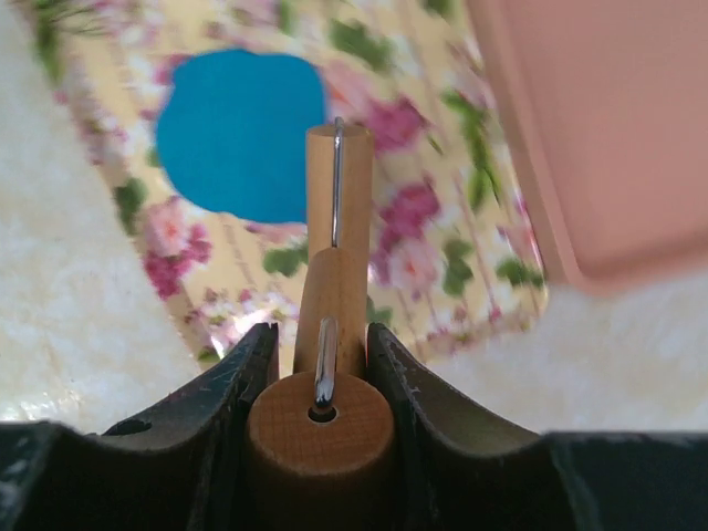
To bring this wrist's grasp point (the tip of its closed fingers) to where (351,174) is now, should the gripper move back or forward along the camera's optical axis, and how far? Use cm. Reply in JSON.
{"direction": "forward", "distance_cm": 4.7}

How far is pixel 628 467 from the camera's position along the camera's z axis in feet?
0.109

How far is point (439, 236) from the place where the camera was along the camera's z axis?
0.936 feet

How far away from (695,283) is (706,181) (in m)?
0.065

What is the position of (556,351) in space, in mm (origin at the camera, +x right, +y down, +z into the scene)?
(128, 54, 307)

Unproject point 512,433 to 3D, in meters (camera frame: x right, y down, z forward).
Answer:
(0.024, 0.025, 0.073)

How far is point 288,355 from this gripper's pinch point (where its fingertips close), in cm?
16.1

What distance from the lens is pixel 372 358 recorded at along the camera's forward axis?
126 millimetres

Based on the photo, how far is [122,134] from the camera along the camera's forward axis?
10.56 inches

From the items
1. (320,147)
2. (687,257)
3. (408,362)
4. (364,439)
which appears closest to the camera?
(364,439)

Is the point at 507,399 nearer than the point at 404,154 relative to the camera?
No

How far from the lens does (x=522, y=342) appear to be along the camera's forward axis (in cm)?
30.4

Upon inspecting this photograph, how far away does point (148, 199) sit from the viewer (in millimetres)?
277

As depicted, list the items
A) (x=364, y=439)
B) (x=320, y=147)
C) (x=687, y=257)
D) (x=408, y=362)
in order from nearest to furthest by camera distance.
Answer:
(x=364, y=439), (x=408, y=362), (x=320, y=147), (x=687, y=257)

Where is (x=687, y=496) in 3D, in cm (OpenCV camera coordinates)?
(2.2, 1.5, 3.2)

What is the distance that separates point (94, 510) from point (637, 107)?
30.3 centimetres

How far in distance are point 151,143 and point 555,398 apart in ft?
0.978

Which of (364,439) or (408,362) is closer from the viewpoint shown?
(364,439)

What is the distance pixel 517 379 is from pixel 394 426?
24.5 centimetres

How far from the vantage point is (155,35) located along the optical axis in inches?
10.08

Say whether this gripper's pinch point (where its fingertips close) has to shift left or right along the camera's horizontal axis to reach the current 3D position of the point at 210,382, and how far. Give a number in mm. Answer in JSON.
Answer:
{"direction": "left", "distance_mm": 19}

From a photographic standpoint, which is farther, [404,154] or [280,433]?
[404,154]

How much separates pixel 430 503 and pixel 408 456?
0.050 feet

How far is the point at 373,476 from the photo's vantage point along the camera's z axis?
3.27 inches

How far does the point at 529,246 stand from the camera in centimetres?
28.8

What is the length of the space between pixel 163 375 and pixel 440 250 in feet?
0.645

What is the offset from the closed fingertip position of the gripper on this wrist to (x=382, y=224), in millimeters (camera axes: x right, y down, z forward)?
(26, -46, 134)
